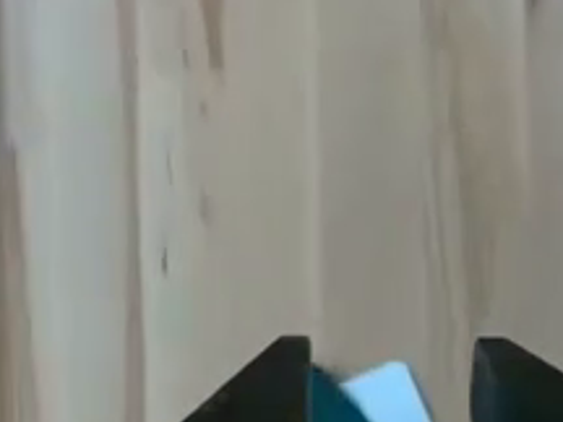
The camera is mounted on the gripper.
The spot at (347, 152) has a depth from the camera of 15 inches.
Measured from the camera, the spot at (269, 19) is 15 inches away.
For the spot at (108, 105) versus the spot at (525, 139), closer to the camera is the spot at (525, 139).
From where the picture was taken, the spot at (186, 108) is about 16 inches away.
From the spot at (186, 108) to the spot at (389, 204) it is 4 inches.
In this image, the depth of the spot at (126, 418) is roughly 16 inches.
